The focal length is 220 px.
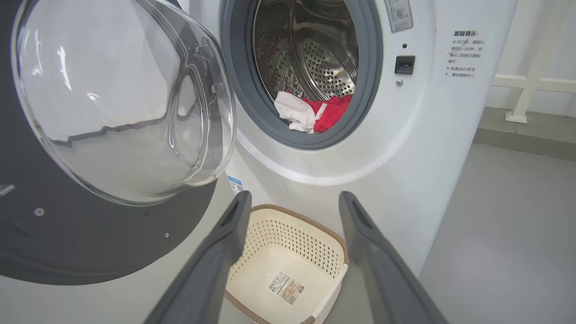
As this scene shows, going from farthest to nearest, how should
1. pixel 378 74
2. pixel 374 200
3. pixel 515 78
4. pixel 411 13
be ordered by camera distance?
pixel 515 78, pixel 374 200, pixel 378 74, pixel 411 13

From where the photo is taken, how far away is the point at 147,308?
1.794ft

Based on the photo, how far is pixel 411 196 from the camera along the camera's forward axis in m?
0.346

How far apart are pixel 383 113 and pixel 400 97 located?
0.032 m

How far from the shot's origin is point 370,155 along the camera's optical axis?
1.206ft

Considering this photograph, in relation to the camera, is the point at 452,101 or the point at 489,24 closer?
the point at 489,24

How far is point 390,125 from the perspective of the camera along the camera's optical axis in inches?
12.71

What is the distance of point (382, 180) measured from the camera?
363 millimetres

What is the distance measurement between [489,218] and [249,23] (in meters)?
0.799

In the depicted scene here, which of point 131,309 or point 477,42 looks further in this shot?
point 131,309

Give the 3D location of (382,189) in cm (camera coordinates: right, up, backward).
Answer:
(16.1, -1.5, -37.3)

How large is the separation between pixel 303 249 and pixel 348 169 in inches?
10.50

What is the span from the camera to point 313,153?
0.454 m

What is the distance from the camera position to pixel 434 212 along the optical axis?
0.337m

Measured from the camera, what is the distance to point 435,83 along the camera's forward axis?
0.249 metres

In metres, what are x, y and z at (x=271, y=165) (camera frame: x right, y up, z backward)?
(-0.040, 0.036, -0.545)

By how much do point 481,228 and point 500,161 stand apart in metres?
0.402

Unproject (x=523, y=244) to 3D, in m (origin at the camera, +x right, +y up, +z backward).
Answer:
(0.600, -0.163, -0.530)

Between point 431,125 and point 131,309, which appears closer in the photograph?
point 431,125

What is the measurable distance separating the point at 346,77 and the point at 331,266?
0.533m

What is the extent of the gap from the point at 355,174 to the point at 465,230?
0.440 metres

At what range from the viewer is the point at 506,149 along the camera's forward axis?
2.795ft

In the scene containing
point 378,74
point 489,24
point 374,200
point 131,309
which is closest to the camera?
point 489,24
